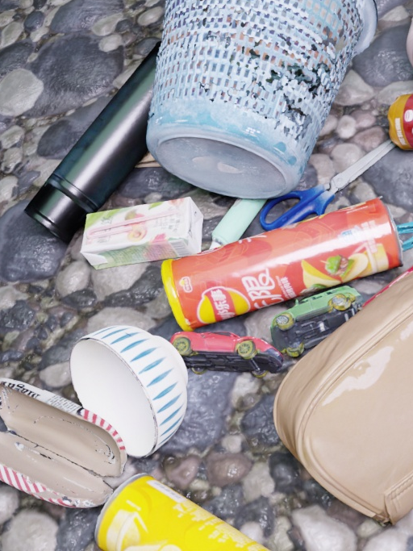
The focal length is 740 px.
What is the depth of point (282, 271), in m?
0.654
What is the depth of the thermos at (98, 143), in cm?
83.1
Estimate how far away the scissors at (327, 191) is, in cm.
77.8
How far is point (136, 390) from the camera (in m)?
0.621
